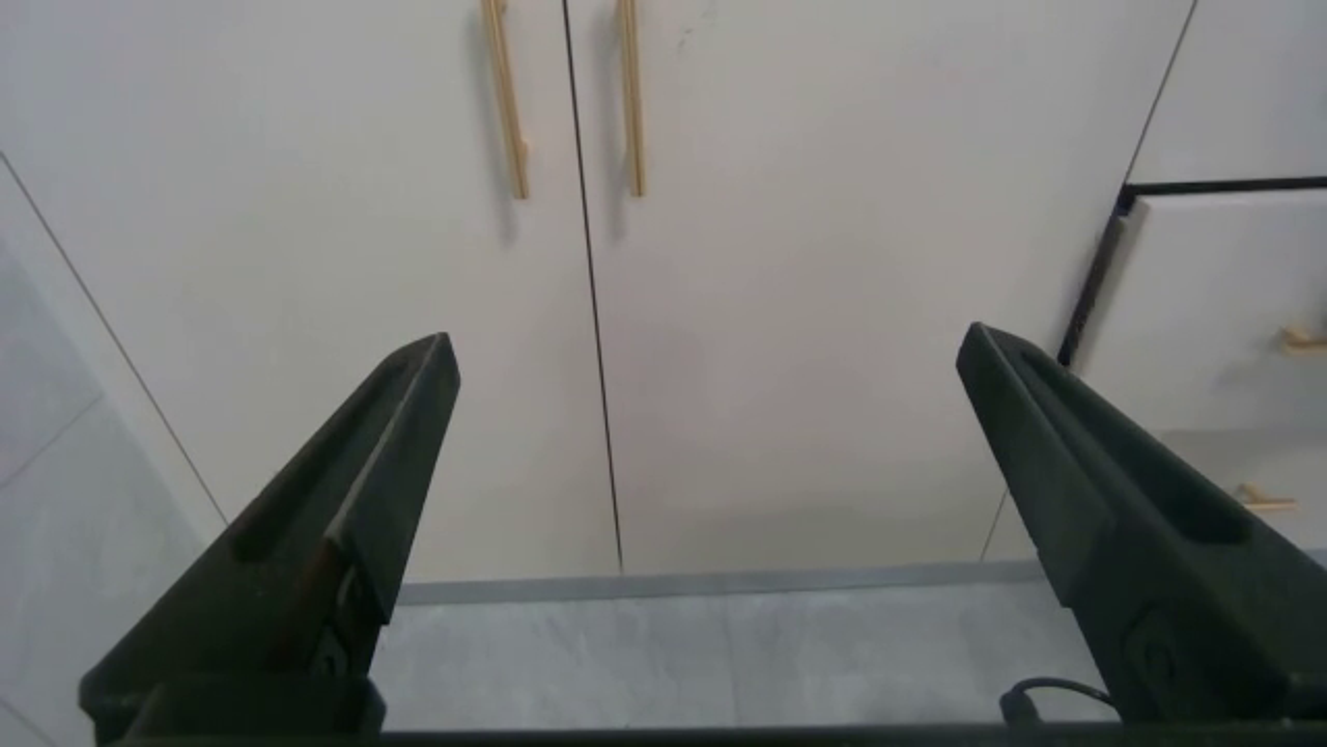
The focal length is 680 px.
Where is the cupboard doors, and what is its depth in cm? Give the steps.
Position in the image: (581, 291)
Opposite edges: (92, 291), (589, 291)
Apparent size = 589 - 92 = 497 px
Actual size ≈ 40.0 cm
Distance from the camera = focal length * actual size / apparent size = 680 * 40.0 / 497 = 54.7 cm
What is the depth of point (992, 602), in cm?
83.6
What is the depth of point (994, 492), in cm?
69.6
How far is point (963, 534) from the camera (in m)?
0.732
